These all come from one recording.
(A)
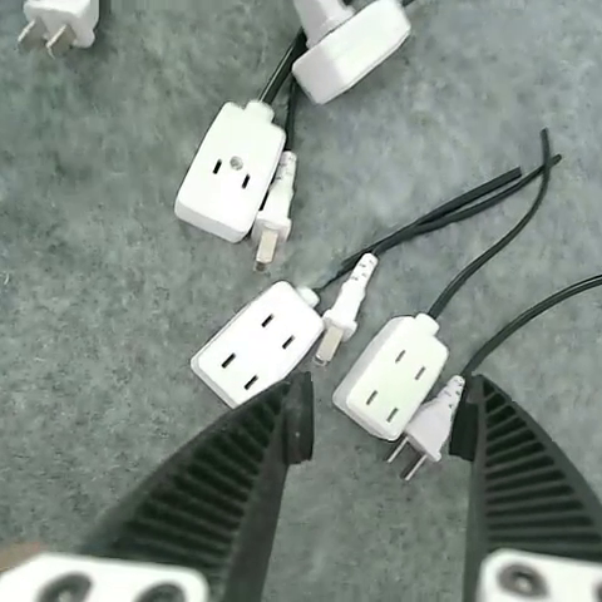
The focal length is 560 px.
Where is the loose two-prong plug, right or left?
Right
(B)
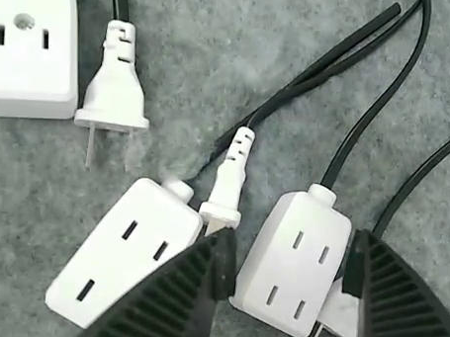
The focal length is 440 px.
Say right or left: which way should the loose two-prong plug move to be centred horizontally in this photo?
Right
